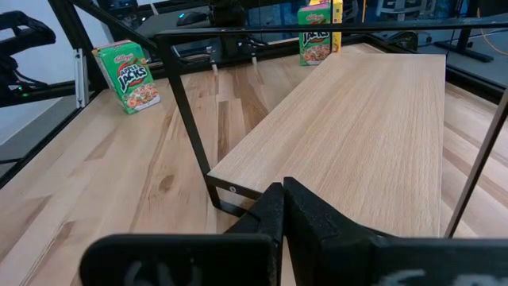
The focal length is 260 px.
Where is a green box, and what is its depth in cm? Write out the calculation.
Pixel: (121, 59)
Edge pixels: (108, 84), (147, 65)
Span in pixels = √((147 − 108)² + (84 − 65)²) = 43 px
True span ≈ 8.3 cm
Distance from the camera = focal length × true span / span in pixels = 260 × 8.3 / 43 = 50.2 cm
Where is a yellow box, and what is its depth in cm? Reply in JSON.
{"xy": [337, 12], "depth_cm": 51.3}
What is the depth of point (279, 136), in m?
0.300
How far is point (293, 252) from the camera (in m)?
0.086
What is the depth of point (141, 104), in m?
0.534
